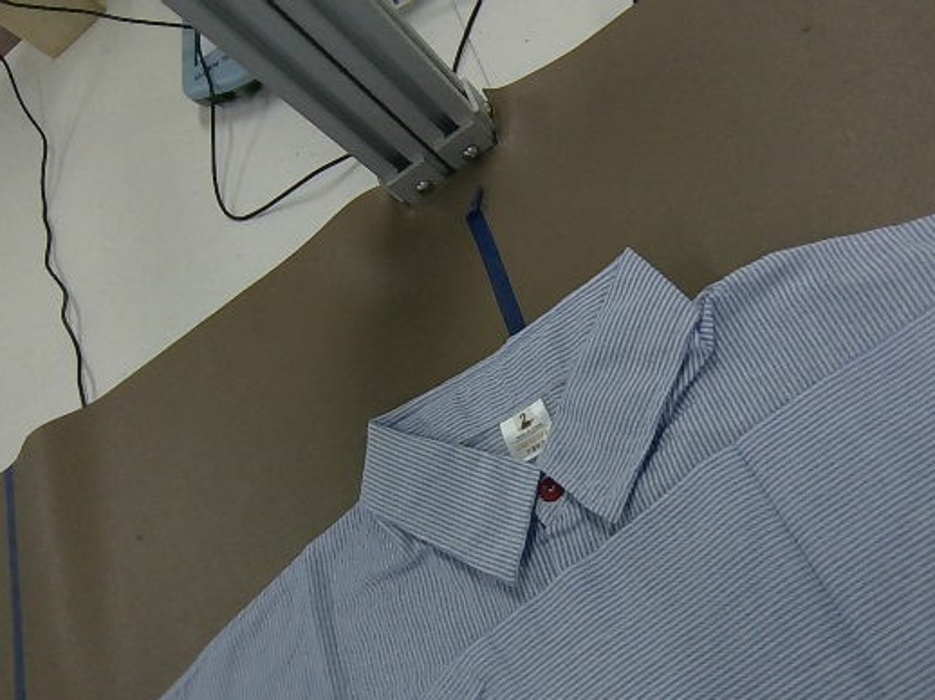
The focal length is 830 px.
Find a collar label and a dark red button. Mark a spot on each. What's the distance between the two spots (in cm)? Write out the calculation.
Collar label: at (526, 432), depth ≈ 39.7 cm
Dark red button: at (551, 491), depth ≈ 37.9 cm
Offset in the image plane ≈ 3.0 cm
Depth offset = 39.7 − 37.9 = 1.8 cm
Distance = √(offset in the image plane² + depth offset²) = √(3.0² + 1.8²) = 3.5 cm
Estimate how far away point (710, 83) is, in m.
0.402
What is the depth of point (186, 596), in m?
0.475
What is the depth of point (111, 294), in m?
0.778
